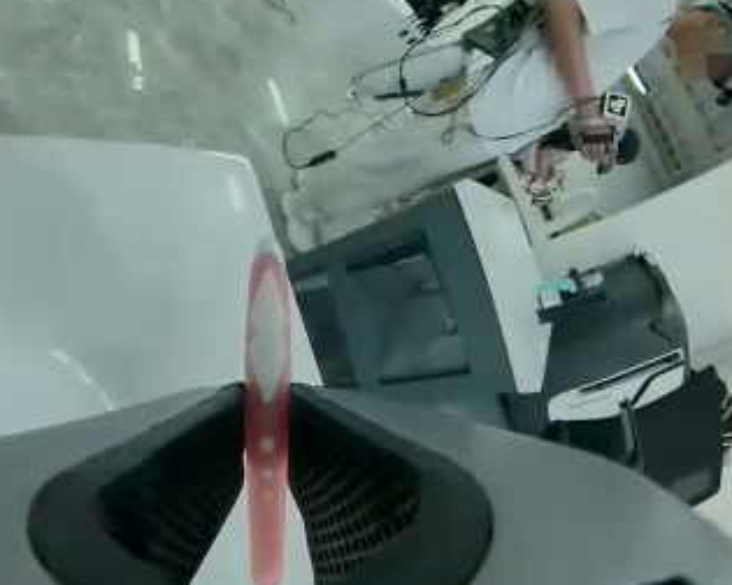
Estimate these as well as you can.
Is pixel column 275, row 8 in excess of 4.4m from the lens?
no
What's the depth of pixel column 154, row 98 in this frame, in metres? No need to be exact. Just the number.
0.93
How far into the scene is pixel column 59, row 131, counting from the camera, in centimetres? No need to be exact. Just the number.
64
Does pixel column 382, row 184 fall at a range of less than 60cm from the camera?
no
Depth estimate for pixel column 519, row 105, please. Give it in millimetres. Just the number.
834
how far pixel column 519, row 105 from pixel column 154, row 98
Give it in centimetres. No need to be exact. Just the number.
115
